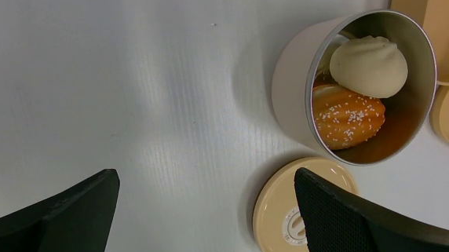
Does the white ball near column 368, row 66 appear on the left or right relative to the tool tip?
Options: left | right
right
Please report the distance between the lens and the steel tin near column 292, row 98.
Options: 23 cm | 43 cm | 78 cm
23 cm
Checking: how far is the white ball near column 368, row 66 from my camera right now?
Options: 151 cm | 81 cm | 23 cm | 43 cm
23 cm
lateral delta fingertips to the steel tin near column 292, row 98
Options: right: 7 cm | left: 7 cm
right: 7 cm
